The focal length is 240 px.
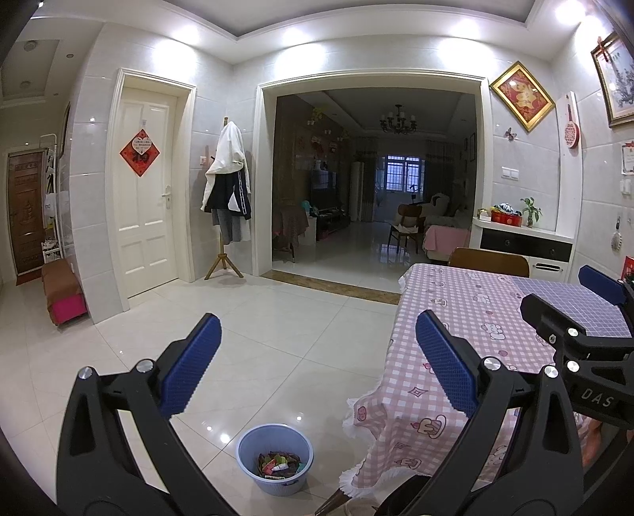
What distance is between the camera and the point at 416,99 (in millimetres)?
3315

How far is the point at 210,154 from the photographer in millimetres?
2320

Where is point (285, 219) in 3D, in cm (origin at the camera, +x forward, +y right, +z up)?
(291.9, -40.5, 30.9)

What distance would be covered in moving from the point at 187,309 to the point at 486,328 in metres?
2.03

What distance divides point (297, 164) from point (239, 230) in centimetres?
201.8

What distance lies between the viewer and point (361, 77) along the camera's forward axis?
1.80 m

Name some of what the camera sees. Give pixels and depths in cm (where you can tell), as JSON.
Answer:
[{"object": "wooden chair", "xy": [489, 262], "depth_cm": 91.4}, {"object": "coat stand", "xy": [228, 199], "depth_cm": 211.0}, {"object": "low bench", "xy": [63, 292]}, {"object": "white sideboard", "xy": [527, 242], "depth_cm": 127.4}, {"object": "blue plastic bin", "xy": [274, 457]}]

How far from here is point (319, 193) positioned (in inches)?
187.57

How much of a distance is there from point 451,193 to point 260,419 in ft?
19.11

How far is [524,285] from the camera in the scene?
0.72 meters

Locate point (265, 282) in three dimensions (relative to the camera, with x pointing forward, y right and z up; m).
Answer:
(2.486, -0.560, -0.383)

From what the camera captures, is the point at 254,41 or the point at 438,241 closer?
the point at 254,41

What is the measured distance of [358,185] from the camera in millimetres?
5945

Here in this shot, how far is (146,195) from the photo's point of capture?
1.89 m

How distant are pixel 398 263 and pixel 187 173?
2856 mm

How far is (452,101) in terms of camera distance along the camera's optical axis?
2.98 metres

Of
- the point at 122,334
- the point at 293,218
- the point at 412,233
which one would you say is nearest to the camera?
the point at 122,334

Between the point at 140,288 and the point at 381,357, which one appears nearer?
the point at 381,357
